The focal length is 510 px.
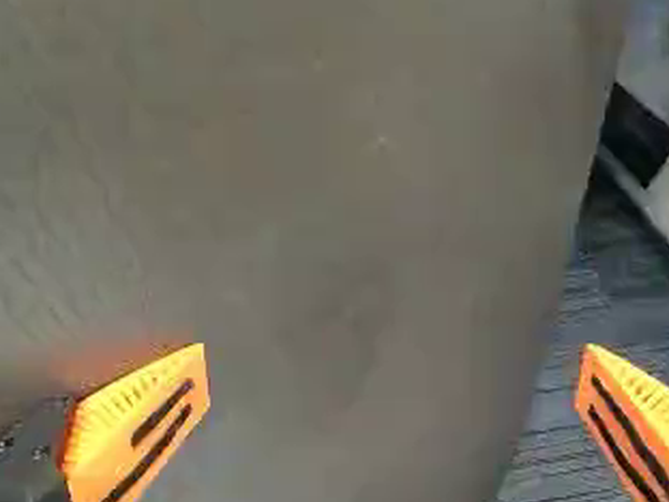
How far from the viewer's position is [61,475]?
122 millimetres

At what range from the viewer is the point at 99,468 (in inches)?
5.36

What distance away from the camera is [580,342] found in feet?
3.725

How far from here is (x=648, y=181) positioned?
1.478 metres

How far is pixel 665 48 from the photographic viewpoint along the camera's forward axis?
1.492 metres

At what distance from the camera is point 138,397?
15.9 cm

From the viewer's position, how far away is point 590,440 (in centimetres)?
97.3

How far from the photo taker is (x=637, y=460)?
137mm
